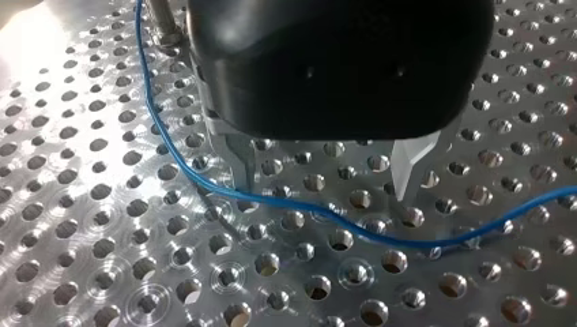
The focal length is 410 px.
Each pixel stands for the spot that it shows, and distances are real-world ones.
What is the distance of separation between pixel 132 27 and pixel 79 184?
11.7cm

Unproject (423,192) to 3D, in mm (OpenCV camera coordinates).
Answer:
(51, 6, 162)

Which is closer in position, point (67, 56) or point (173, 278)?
point (173, 278)

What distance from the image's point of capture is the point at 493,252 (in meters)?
0.14

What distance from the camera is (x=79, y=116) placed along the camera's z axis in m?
0.21

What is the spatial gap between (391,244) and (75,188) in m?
0.13

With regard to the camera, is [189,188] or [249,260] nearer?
[249,260]

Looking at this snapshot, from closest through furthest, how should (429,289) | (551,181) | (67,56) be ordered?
(429,289) → (551,181) → (67,56)

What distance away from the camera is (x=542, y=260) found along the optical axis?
142 mm

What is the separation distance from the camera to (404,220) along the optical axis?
158mm

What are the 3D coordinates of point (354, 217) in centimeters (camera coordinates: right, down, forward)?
(2.4, 1.6, 15.9)

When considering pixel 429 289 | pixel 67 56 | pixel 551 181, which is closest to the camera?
pixel 429 289

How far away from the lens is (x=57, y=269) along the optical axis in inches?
6.13

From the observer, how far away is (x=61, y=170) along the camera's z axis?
18.6cm

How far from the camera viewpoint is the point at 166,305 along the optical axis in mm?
144

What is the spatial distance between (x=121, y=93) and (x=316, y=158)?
0.365ft

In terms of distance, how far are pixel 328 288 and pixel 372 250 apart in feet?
0.07

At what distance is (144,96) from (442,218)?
0.506 feet

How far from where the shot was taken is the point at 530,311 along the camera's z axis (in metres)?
0.13

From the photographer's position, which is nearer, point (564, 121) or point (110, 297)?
point (110, 297)

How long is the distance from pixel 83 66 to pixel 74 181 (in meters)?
0.08

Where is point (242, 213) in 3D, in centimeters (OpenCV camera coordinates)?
(-2.0, 1.5, 16.4)

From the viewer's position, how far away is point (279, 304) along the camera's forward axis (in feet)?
0.47
